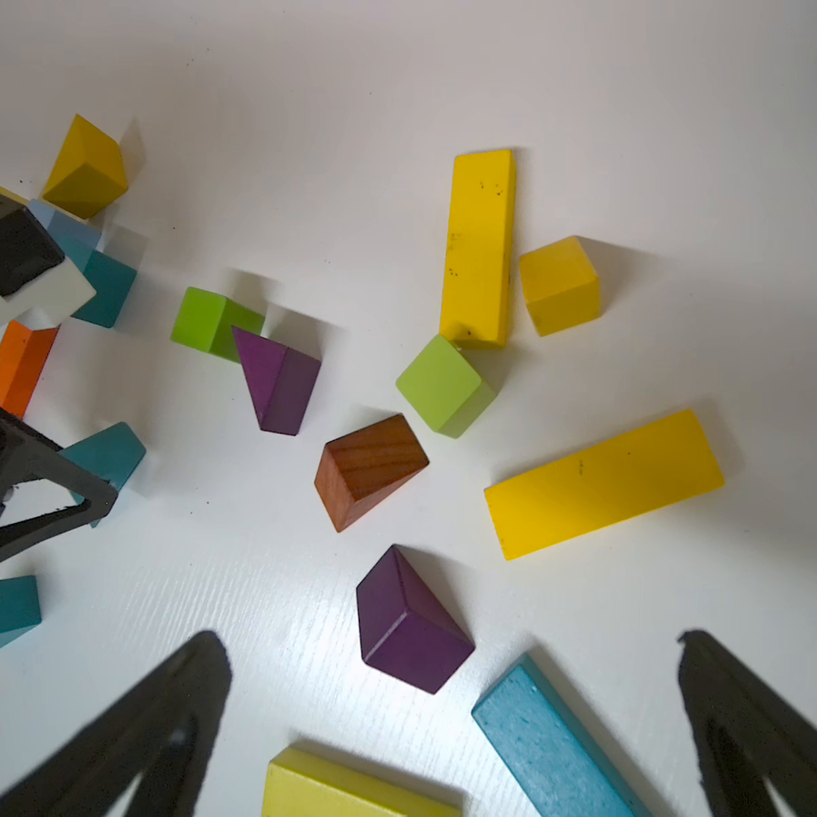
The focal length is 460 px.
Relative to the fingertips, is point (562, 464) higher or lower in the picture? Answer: Higher
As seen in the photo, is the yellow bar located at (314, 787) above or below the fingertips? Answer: Below
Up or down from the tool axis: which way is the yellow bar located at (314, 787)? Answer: Down
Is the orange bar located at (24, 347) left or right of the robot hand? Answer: Left
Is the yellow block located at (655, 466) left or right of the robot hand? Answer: Right
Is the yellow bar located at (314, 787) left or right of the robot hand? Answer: Left
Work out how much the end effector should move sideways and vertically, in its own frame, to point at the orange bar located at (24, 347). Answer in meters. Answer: 0.290 meters left; 0.021 meters down
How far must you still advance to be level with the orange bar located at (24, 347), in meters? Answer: Roughly 0.229 meters
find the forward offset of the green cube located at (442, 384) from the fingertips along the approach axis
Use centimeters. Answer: Roughly 11.7 centimeters
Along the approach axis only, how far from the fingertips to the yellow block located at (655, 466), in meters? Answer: Roughly 0.089 meters
